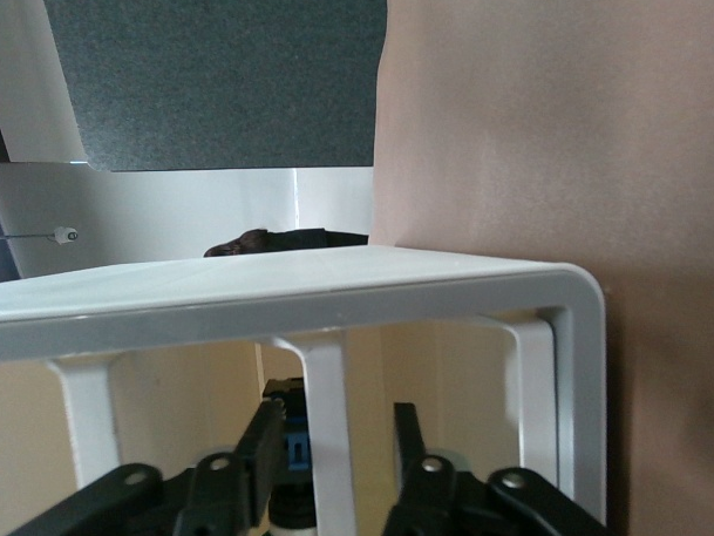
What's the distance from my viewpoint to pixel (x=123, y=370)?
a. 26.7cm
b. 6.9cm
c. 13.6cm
c.
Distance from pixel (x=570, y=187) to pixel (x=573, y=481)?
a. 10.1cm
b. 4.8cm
a.
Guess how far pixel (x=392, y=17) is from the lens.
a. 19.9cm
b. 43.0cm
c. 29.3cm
b.
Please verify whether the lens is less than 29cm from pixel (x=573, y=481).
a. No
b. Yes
b.
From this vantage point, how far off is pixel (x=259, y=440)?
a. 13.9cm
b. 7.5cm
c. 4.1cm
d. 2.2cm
a.
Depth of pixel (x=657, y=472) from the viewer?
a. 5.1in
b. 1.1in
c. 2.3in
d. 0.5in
a.
